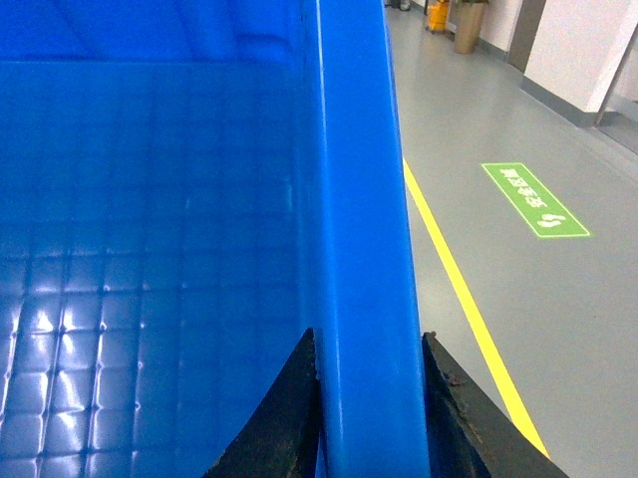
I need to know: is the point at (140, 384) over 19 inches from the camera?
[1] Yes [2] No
2
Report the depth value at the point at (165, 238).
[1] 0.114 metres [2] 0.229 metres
2
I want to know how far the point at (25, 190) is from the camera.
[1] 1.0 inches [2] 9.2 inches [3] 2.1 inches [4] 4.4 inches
2
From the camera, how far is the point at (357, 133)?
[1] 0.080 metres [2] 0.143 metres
1
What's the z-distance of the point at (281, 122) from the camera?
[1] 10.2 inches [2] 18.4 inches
1
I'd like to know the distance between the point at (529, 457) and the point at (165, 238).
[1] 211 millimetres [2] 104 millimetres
1
